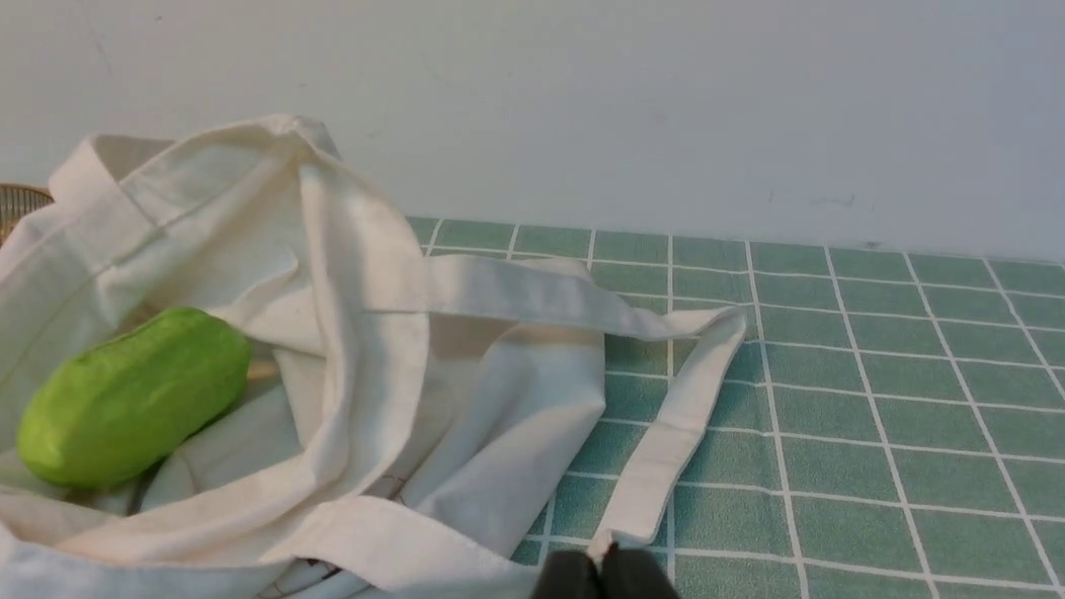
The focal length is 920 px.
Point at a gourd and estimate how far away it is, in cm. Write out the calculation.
Location: (130, 398)
Opposite edges: (28, 469), (233, 328)
Size in the image = sqrt((233 - 28)^2 + (469 - 328)^2) = 249 px
Real size ≈ 9.2 cm
Distance from the camera = focal length * real size / size in the image = 920 * 9.2 / 249 = 34.0 cm
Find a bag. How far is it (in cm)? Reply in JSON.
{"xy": [319, 542], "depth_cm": 27.9}
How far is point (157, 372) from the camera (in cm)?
33.5
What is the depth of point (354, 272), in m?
0.353
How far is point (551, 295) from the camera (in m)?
0.380
